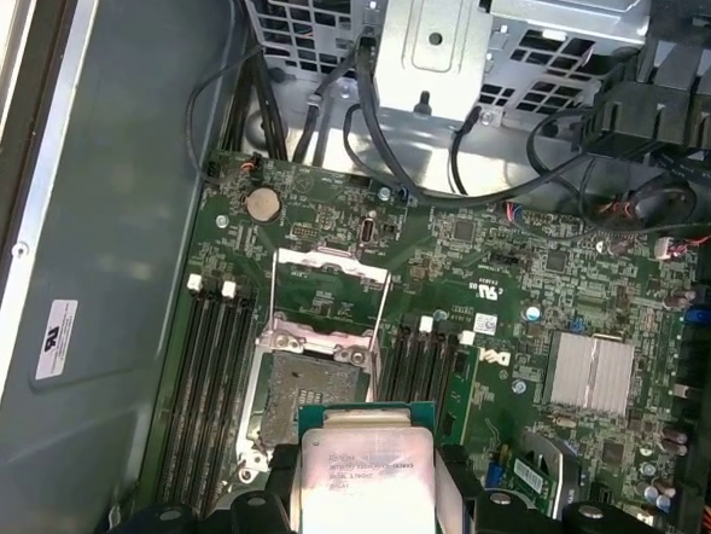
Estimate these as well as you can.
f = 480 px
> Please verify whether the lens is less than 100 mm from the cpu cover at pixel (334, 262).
Nope.
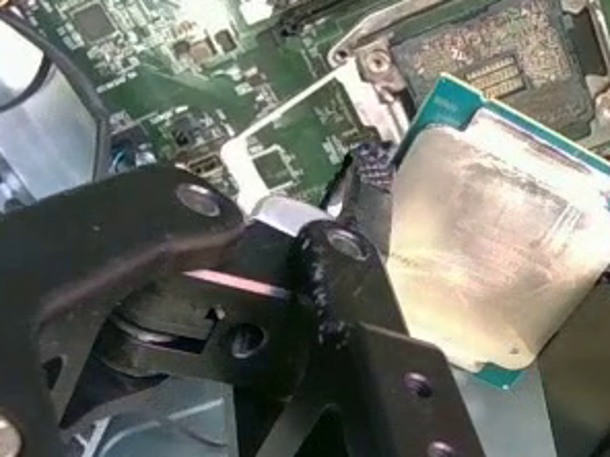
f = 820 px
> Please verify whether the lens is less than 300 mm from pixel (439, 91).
Yep.
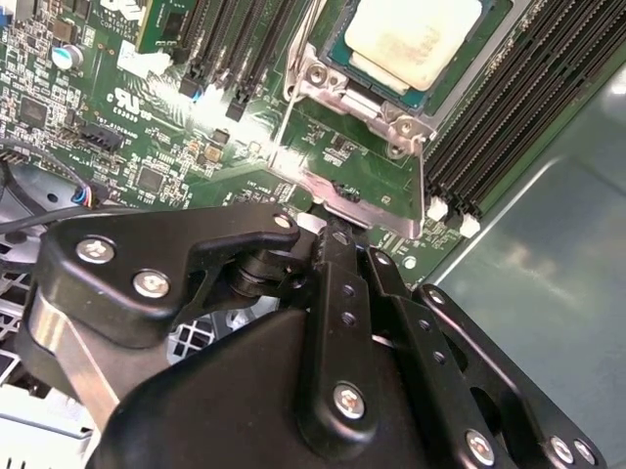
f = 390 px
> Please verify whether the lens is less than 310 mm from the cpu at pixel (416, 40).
Yep.
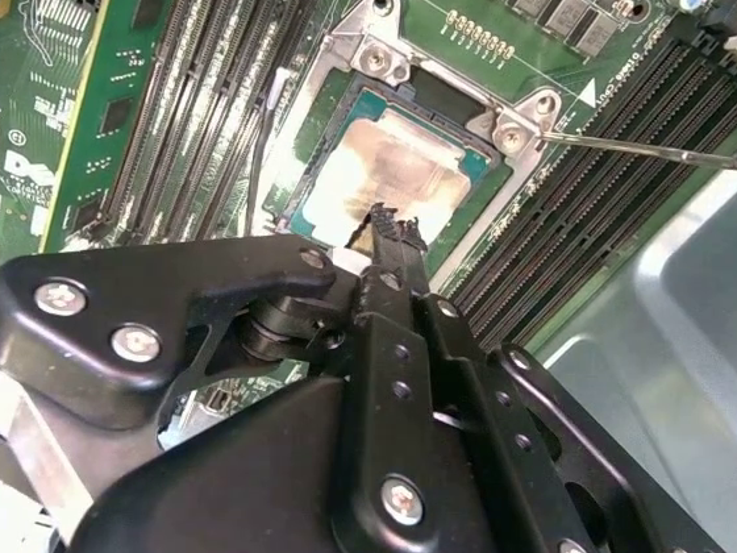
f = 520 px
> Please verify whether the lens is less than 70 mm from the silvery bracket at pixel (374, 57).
Nope.
